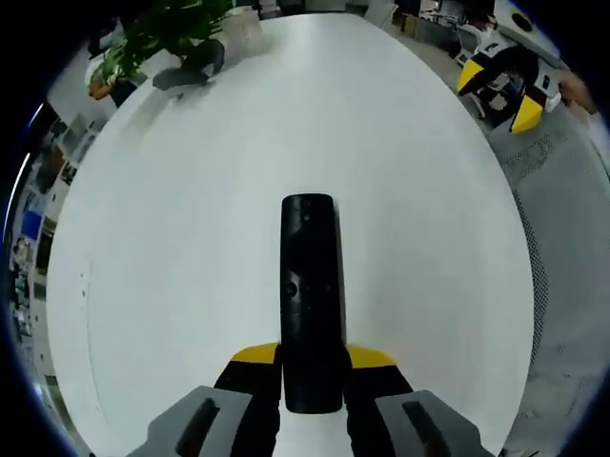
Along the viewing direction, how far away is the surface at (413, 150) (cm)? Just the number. 16.3
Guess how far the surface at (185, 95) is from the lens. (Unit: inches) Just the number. 9.5
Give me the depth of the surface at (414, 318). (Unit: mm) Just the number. 122
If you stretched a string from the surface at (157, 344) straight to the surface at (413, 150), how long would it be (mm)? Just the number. 299
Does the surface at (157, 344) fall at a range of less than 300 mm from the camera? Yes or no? Yes.
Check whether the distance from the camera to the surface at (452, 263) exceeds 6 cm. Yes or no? Yes.
